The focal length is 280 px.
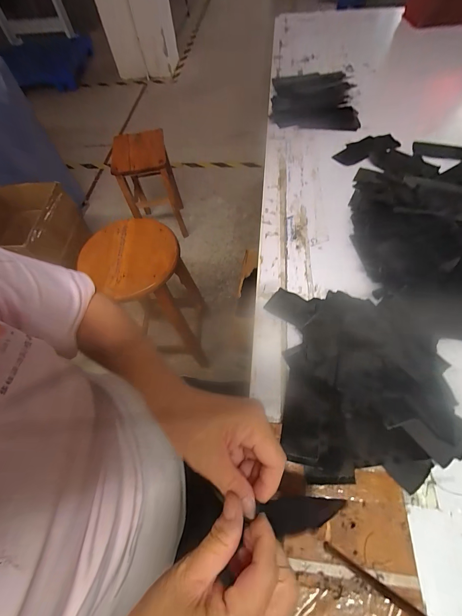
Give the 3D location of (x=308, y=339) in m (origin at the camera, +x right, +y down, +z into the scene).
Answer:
(0.119, 0.048, 0.422)

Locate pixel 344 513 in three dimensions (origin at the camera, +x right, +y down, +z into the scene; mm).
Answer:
(127, 230, 310)

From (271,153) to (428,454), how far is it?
2.273 feet

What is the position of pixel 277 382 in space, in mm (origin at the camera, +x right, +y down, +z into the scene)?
(68, 110, 407)

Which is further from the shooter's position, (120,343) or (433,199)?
(433,199)

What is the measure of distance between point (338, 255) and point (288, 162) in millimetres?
312

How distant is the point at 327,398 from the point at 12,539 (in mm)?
334

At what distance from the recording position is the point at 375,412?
0.355 meters

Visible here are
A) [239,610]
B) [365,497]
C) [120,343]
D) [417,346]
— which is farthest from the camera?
[417,346]

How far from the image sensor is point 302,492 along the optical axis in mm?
316

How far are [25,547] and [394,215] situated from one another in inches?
22.89

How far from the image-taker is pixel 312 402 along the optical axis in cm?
37.6

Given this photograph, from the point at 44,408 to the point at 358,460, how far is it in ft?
1.091

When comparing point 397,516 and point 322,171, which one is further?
point 322,171

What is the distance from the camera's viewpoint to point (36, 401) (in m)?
0.211

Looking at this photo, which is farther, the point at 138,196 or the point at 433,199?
the point at 138,196

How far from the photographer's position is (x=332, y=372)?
38.6 centimetres

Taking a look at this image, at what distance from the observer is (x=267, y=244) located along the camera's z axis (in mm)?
544

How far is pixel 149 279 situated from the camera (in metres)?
0.733

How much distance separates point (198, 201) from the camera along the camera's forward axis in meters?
1.830

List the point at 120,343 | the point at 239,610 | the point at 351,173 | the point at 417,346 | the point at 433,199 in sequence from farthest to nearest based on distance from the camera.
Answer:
the point at 351,173 → the point at 433,199 → the point at 417,346 → the point at 120,343 → the point at 239,610

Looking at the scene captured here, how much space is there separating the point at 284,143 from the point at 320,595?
0.841m

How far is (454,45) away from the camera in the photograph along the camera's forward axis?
1042 millimetres
